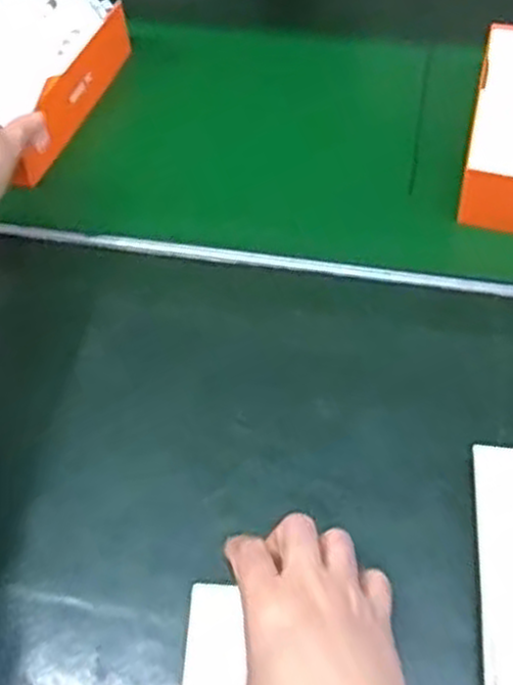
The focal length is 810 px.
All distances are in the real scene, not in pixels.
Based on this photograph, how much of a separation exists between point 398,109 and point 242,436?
0.306 metres

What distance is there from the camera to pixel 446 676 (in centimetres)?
41.8

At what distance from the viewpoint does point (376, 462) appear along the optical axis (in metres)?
0.467

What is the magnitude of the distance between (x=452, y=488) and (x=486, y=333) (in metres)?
0.104

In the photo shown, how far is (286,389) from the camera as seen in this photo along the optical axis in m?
0.498

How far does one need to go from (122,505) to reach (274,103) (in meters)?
0.353

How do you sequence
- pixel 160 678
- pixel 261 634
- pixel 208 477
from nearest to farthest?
1. pixel 261 634
2. pixel 160 678
3. pixel 208 477

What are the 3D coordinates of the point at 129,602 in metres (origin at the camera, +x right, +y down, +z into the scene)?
(-0.063, 0.124, 0.450)

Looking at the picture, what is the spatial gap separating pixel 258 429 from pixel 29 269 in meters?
0.189

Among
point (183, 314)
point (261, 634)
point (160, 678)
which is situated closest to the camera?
point (261, 634)

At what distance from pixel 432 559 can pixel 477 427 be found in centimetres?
7.2

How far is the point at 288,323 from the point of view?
52.0 centimetres

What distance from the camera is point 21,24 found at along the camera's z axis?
61.5cm

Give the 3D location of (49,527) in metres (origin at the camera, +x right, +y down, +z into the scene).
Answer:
(-0.110, 0.093, 0.471)

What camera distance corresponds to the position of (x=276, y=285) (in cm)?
53.8

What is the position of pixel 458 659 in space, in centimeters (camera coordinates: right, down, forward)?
(9.5, 14.2, 42.1)

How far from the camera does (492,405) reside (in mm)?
472

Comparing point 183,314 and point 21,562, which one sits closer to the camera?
point 21,562

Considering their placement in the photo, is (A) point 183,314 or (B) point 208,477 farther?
(A) point 183,314

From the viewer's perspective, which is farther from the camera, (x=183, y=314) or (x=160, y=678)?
(x=183, y=314)

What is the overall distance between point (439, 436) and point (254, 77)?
0.368 meters

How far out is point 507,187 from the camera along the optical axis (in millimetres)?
519

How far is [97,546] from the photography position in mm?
465
